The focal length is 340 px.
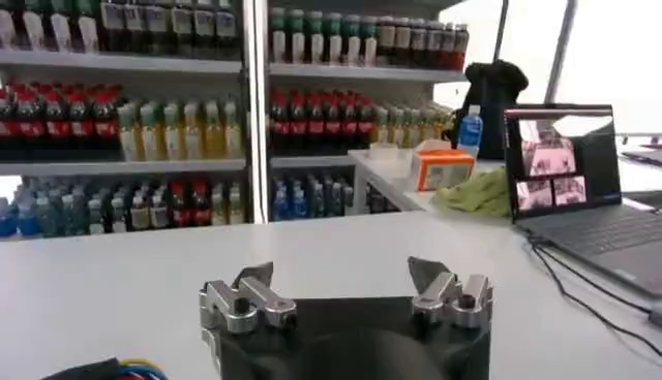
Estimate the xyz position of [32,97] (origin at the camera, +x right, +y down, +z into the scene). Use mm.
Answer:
(-1018, -331, 1139)

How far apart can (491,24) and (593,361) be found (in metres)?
2.04

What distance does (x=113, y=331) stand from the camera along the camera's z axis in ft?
1.22

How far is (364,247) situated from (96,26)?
3.878 feet

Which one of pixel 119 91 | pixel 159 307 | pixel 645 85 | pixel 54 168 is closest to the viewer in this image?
pixel 159 307

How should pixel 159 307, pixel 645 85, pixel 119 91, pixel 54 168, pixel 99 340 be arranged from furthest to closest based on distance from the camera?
pixel 645 85 → pixel 119 91 → pixel 54 168 → pixel 159 307 → pixel 99 340

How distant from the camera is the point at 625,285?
20.07 inches

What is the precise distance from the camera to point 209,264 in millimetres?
507

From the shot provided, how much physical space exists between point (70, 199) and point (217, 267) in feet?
3.53

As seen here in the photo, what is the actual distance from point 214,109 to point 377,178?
2.244ft

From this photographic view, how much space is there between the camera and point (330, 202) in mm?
1498

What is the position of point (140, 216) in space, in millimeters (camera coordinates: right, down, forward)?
(-741, 77, 1293)

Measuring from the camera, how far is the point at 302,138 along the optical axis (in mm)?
1402

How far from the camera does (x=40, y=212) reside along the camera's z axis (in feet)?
3.93

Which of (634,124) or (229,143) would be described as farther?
(634,124)

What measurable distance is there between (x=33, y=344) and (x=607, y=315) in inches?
26.62

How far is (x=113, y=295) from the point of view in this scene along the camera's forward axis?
1.412 ft

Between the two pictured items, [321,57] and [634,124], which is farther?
[634,124]

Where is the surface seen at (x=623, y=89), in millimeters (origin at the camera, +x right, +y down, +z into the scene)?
(2057, -762, 2415)

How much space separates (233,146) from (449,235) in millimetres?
947

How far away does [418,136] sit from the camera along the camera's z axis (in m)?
1.51

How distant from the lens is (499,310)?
444mm

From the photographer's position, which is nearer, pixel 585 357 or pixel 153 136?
pixel 585 357
